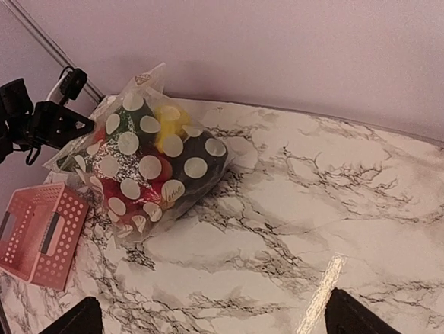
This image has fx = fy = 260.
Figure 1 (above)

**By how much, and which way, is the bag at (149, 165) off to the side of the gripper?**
Something like 0.075 m to the left.

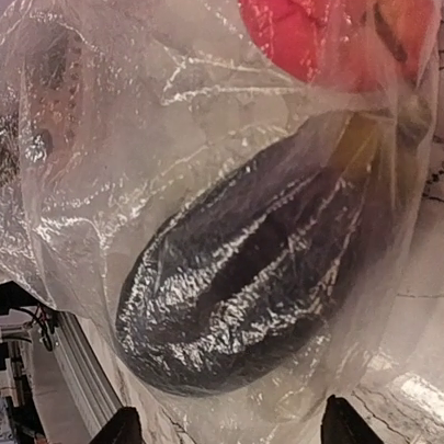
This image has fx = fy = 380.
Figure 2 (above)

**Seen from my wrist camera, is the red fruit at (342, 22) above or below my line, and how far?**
Moving 0.101 m up aligns it.

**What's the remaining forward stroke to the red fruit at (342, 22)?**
Around 0.050 m forward.

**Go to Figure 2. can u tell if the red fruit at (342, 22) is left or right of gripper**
I'd say right.

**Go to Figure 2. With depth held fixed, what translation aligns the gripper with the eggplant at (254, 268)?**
About 0.008 m to the right and 0.032 m up.

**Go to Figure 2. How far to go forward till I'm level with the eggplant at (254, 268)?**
It's 0.029 m.

